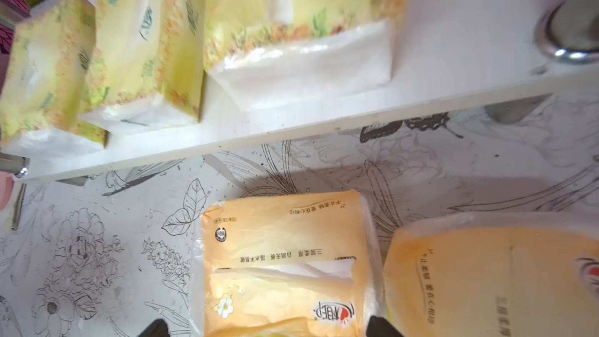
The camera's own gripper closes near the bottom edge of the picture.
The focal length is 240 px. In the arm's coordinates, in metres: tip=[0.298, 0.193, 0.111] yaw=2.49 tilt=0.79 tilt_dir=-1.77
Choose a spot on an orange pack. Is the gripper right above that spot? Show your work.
Orange pack: pixel (283, 267)
Going straight down, the gripper lands at: (313, 302)
Offset right in the image ≈ -0.022 m
Offset up in the image ≈ 0.020 m
Image right, in the arm's axes = (cos(yaw), sin(yaw)) = (cos(2.49), sin(2.49)) = (-0.795, 0.606)
Image up, in the arm's axes = (-sin(yaw), cos(yaw)) = (-0.606, -0.795)
Move = offset right × image right + offset up × image up = -0.022 × (-0.795, 0.606) + 0.020 × (-0.606, -0.795) = (0.005, -0.029) m
New position = tip + move = (0.298, 0.193) + (0.005, -0.029) = (0.303, 0.164) m
Distance to move = √(0.005² + (-0.029)²) = 0.029 m
Lined up (within 0.02 m)? 0.029 ≥ 0.02, so no
